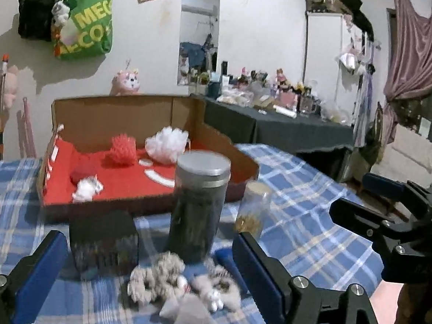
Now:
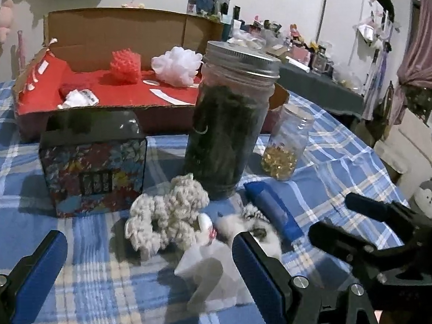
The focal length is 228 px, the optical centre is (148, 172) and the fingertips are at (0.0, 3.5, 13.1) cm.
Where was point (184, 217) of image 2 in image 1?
[166, 280]
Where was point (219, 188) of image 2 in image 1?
[194, 256]
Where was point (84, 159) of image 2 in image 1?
[99, 247]
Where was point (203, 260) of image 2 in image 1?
[179, 306]
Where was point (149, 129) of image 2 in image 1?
[144, 211]
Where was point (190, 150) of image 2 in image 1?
[171, 231]
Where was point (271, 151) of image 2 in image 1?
[241, 220]
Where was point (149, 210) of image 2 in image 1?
[142, 277]
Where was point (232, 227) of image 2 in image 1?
[202, 284]
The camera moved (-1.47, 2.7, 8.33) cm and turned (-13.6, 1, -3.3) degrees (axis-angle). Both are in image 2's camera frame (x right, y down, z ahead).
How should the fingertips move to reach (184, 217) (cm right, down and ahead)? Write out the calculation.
Same point in image 1: (166, 280)
Lens distortion: large, but it has little effect on this depth
Corrected for the turn = (166, 280) rotated by (13.6, -1, 3.3) degrees = (156, 220)
Shift in x = 156 - 184 = -28 px
Pixels from centre = 156 - 148 = 8 px
Depth = (focal length * move right - pixels from centre * move ahead) / shift = (228 * (-1.47) - 8 * 8.33) / (-28) = (-335.16 - 66.64) / (-28) = -401.8 / (-28) = 14.3 cm
Right of the camera ≈ 2.4 cm
Down from the camera ≈ 3.0 cm
From the fingertips = (right, down, depth) - fingertips = (2.4, 3.0, 14.3) - (0.0, 3.5, 13.1) = (2.4, -0.5, 1.2) cm
Would the fingertips close on that exact spot? maybe
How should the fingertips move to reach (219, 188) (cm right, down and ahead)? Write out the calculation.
Same point in image 1: (194, 256)
Lens distortion: small
Corrected for the turn = (194, 256) rotated by (13.6, -1, 3.3) degrees = (184, 201)
Shift in x = 184 - 219 = -35 px
Pixels from centre = 184 - 148 = 36 px
Depth = (focal length * move right - pixels from centre * move ahead) / shift = (228 * (-1.47) - 36 * 8.33) / (-35) = (-335.16 - 299.88) / (-35) = -635.04 / (-35) = 18.1 cm
Right of the camera ≈ 5.9 cm
Down from the camera ≈ 1.4 cm
From the fingertips = (right, down, depth) - fingertips = (5.9, 1.4, 18.1) - (0.0, 3.5, 13.1) = (5.9, -2.1, 5.0) cm
Would the fingertips close on that exact spot? no
